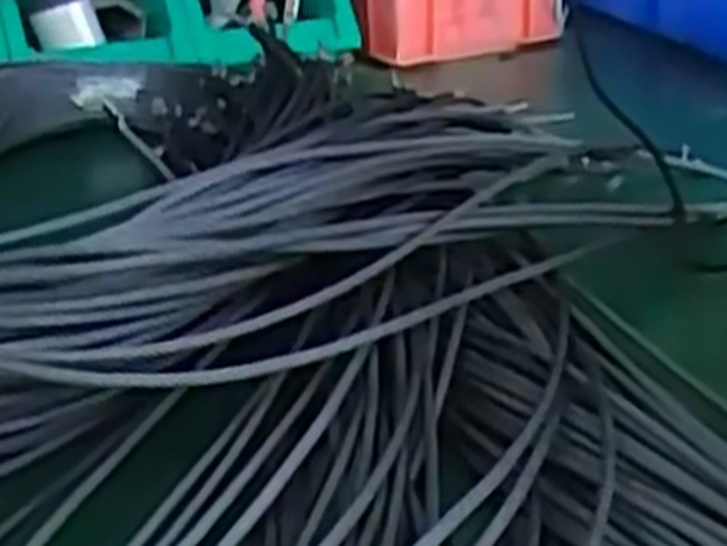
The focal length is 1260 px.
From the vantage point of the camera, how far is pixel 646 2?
1038mm

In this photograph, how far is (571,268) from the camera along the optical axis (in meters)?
0.497

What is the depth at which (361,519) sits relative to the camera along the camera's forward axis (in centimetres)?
35.4

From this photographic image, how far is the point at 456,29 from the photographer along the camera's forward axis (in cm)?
100.1

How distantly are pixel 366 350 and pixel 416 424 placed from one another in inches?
1.14

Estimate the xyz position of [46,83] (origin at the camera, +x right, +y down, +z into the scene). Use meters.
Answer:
(-0.206, -0.123, 0.829)

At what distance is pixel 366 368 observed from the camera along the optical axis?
0.419 metres

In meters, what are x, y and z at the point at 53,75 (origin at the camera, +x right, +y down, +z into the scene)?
(-0.203, -0.130, 0.836)

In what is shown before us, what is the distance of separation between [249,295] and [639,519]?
15.2 centimetres

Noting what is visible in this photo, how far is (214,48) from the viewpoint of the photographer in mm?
933

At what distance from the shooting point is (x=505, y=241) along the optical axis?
50.8 cm

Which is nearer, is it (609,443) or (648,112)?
(609,443)

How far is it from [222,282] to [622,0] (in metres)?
0.711

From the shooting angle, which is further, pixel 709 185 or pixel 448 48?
pixel 448 48

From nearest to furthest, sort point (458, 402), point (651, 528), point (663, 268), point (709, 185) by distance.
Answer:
point (651, 528) < point (458, 402) < point (663, 268) < point (709, 185)

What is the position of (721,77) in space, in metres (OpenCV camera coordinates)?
(0.248, -0.136, 0.859)

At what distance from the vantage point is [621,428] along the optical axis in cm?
39.7

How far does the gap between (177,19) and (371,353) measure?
1.955 feet

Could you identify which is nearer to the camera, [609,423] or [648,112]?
[609,423]

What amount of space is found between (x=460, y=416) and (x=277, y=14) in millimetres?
451

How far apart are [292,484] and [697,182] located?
33.4 centimetres

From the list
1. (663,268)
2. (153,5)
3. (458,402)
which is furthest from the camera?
(153,5)

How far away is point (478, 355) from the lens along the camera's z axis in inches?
17.61
